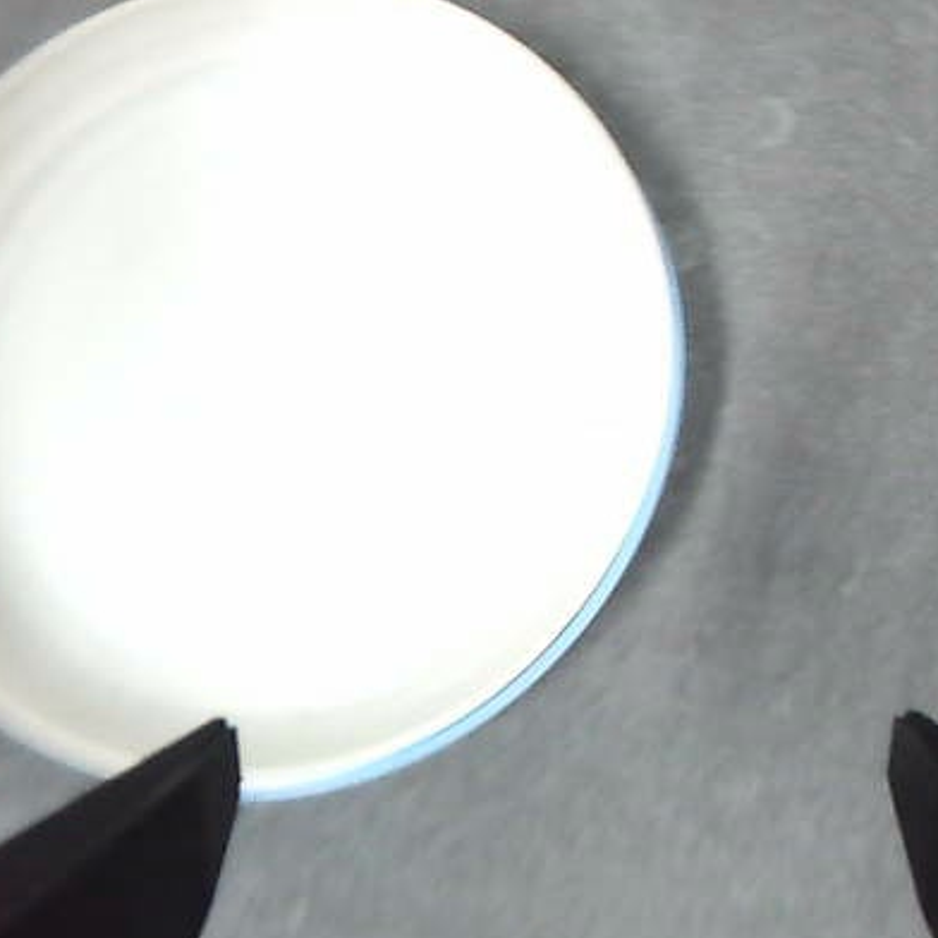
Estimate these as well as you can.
[request] In a straight line, how far is the white plate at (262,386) from the fingertips, in centimeters?
[reply] Approximately 19.5 cm.
